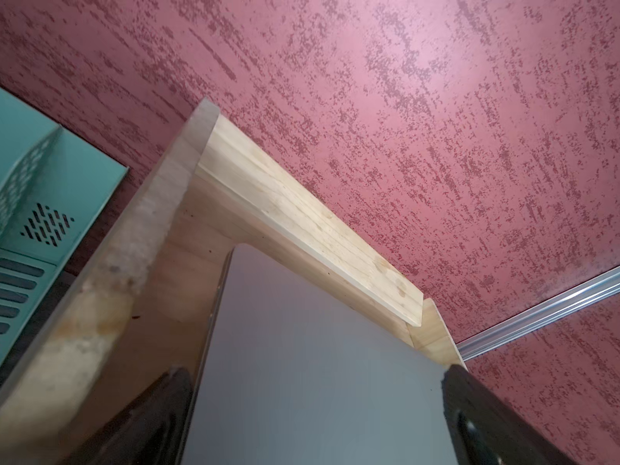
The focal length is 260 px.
Question: Compare the depth of the spot at x=107, y=180 and the spot at x=215, y=190. Which is farther?
Answer: the spot at x=107, y=180

Question: I'm trying to figure out how much farther back the spot at x=493, y=362 is than the spot at x=438, y=21. Any idea? (in mm)
Answer: 373 millimetres

Question: I need the actual distance from the spot at x=107, y=180 to the spot at x=564, y=383, not the on-screen one. (in mm)
Answer: 944 millimetres

